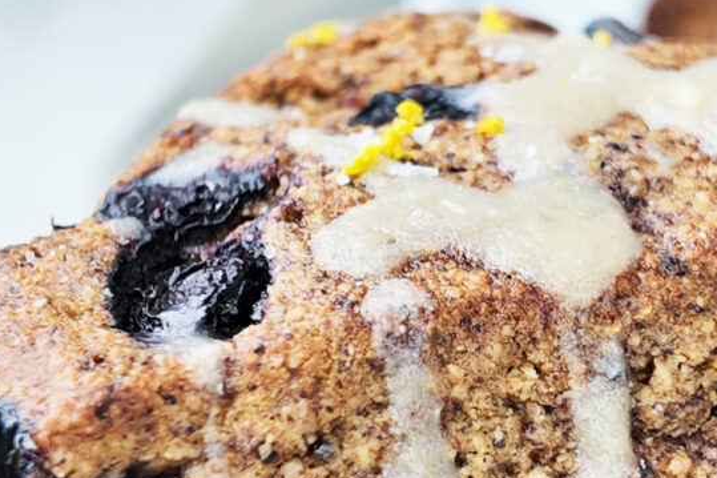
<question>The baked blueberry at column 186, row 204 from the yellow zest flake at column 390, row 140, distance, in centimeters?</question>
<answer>~1.7 cm</answer>
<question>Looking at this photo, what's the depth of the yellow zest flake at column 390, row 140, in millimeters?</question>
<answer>Maybe 192 mm.</answer>
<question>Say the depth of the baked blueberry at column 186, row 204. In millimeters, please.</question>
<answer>Somewhere near 192 mm.</answer>
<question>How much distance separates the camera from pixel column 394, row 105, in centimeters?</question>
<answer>Depth: 19.8 cm.</answer>
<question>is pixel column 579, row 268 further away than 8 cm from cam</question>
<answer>Yes.</answer>
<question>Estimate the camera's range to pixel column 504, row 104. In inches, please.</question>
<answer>Roughly 7.7 in from the viewpoint.</answer>
